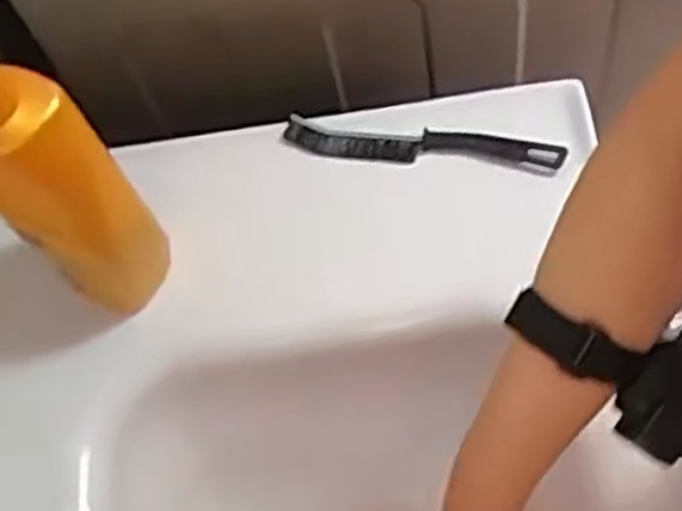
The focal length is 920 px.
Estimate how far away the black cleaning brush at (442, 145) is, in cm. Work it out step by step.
Edges: (282, 134), (566, 161)
True size across the line of sight: about 21.6 cm
Size in pixels = sqrt((566 - 282)^2 + (161 - 134)^2) = 285 px
Depth = focal length * true size / size in pixels = 920 * 21.6 / 285 = 69.7 cm
